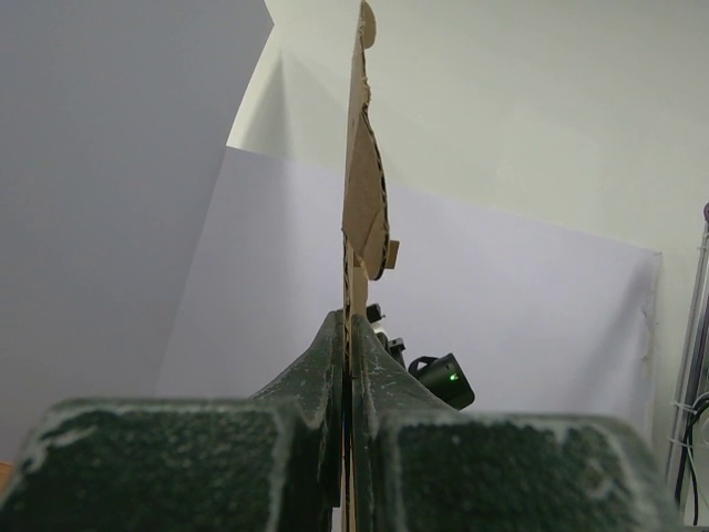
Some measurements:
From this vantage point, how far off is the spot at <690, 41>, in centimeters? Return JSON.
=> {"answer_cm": 101.7}
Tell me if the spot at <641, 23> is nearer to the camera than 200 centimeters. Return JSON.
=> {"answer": true}
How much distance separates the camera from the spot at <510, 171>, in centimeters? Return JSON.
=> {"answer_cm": 98.6}
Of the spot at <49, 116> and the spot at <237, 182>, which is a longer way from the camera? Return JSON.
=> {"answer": "spot at <237, 182>"}
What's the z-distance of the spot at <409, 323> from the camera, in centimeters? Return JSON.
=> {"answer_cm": 92.0}
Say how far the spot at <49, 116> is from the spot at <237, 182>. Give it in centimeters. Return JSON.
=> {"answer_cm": 44.7}
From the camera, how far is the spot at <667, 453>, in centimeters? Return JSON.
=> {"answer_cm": 84.3}
